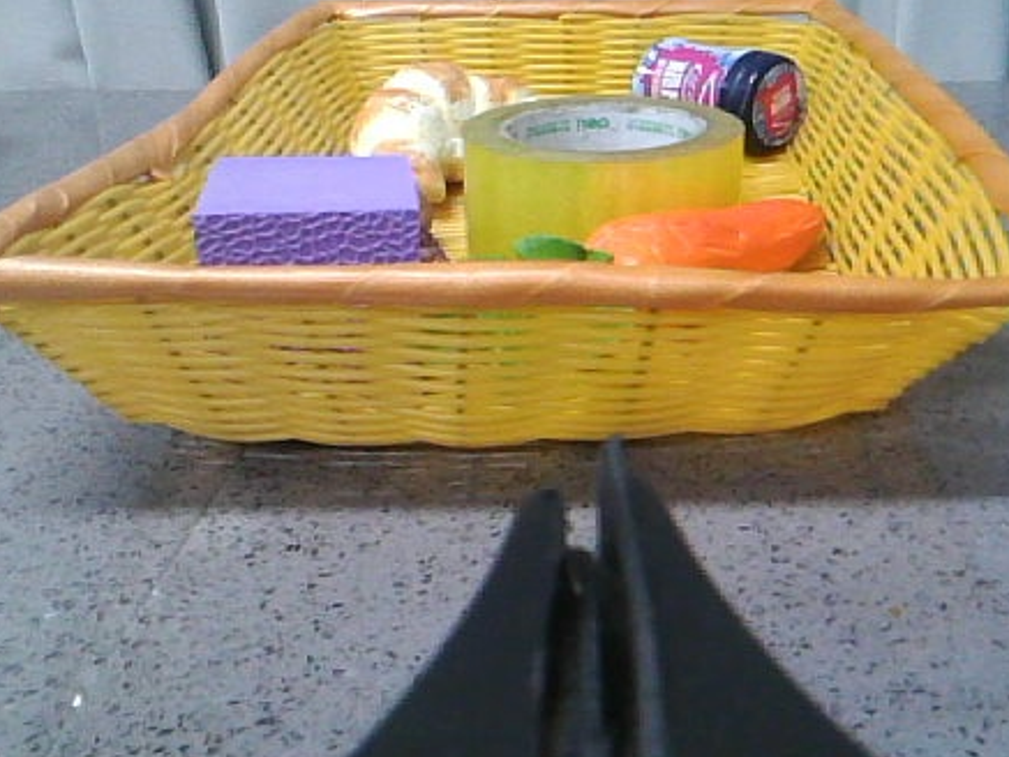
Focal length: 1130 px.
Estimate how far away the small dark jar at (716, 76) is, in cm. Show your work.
Actual size ~ 8.7 cm
Edge pixels: (652, 43), (801, 122)
Size in the image = sqrt((801 - 652)**2 + (122 - 43)**2) = 169 px
Depth = focal length * actual size / size in the image = 1130 * 8.7 / 169 = 58.2 cm
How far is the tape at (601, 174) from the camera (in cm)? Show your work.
Actual size ~ 10.9 cm
Edge pixels: (465, 192), (741, 126)
Size in the image = sqrt((741 - 465)**2 + (192 - 126)**2) = 284 px
Depth = focal length * actual size / size in the image = 1130 * 10.9 / 284 = 43.4 cm
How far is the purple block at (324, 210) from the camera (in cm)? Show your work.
Actual size ~ 6.0 cm
Edge pixels: (197, 210), (421, 210)
Size in the image = 421 - 197 = 224 px
Depth = focal length * actual size / size in the image = 1130 * 6.0 / 224 = 30.3 cm
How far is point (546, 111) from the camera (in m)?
0.476
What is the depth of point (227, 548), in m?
0.290
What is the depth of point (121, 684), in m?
0.247
